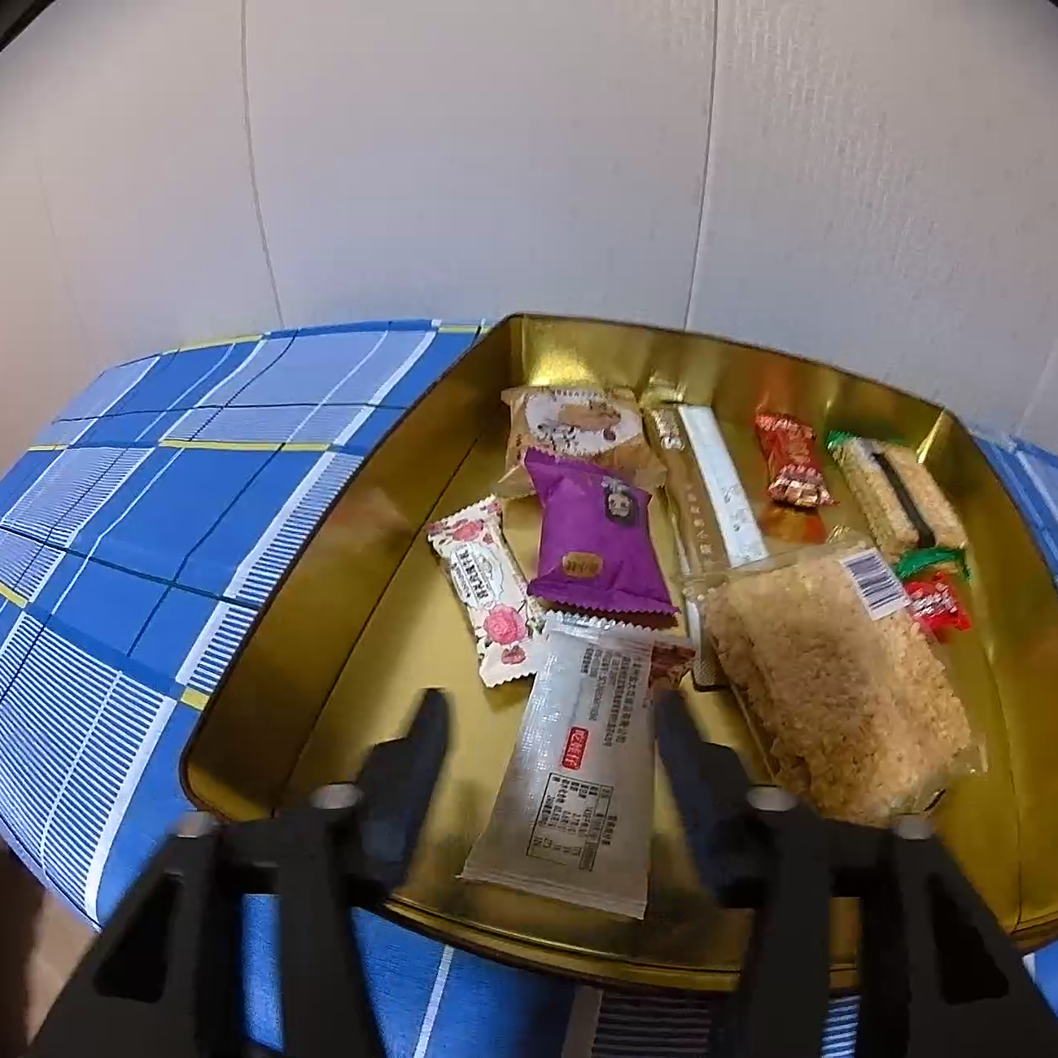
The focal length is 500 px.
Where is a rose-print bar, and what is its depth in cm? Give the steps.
Pixel: (487, 599)
Edge pixels: (462, 604), (525, 581)
Span in pixels = √((525 - 462)² + (604 - 581)²) = 67 px
True span ≈ 2.4 cm
Distance from the camera = focal length × true span / span in pixels = 500 × 2.4 / 67 = 17.9 cm
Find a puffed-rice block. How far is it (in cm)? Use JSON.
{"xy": [832, 676], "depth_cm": 13.4}
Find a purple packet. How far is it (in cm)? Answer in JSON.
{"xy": [596, 538], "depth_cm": 17.2}
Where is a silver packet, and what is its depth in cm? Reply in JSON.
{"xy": [580, 774], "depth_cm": 13.1}
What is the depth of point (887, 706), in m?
0.127
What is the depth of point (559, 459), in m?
0.194
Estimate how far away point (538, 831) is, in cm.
12.2
